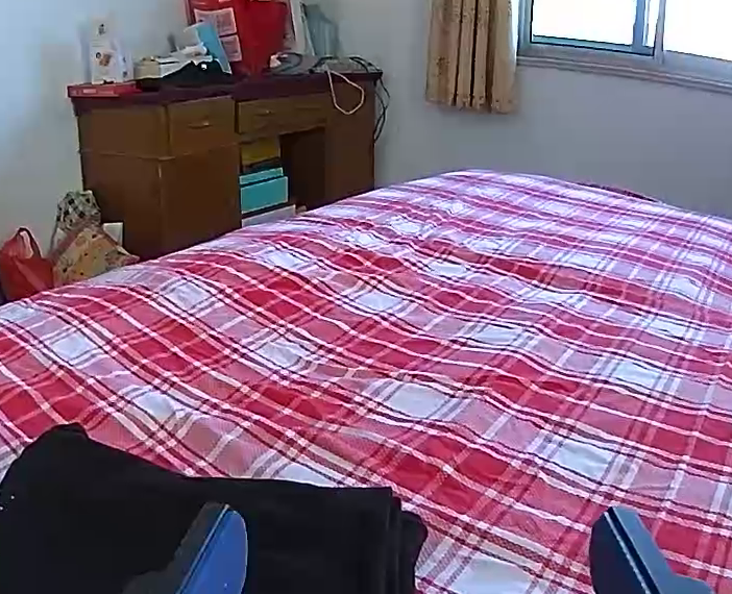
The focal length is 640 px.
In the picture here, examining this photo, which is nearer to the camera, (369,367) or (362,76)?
(369,367)

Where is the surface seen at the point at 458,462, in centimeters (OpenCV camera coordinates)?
(7.3, 13.2, 49.7)

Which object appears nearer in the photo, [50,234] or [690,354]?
[690,354]

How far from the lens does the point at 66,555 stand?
35.6 cm

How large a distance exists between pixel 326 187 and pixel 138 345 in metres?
2.038

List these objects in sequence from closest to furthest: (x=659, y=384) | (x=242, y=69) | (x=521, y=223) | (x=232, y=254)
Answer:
(x=659, y=384) < (x=232, y=254) < (x=521, y=223) < (x=242, y=69)

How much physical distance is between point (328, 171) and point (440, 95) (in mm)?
549

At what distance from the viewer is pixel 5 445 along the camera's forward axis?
0.476m

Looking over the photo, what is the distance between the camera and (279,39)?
261.1 cm

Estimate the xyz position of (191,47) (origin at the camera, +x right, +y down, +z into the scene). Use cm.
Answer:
(-65.3, -92.6, 218.9)

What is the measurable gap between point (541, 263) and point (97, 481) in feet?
2.417

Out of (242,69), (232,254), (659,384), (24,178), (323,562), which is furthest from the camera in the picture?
(242,69)

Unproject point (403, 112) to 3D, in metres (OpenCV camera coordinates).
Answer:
(0.154, -0.812, 2.729)

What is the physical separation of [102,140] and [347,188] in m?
1.060

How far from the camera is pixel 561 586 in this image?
0.371 m

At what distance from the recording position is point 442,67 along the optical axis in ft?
7.971

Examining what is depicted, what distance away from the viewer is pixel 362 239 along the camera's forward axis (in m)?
0.994

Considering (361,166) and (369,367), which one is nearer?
(369,367)

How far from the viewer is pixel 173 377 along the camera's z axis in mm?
612

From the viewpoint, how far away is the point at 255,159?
2.387 meters

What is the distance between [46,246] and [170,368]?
6.100 ft

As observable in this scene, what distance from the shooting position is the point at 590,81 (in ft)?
7.273

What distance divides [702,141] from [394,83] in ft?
4.350
